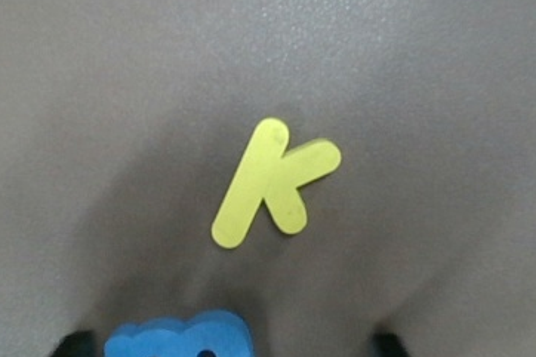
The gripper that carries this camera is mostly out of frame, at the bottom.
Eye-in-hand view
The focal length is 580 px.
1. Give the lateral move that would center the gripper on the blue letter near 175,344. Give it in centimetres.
1.3 centimetres left
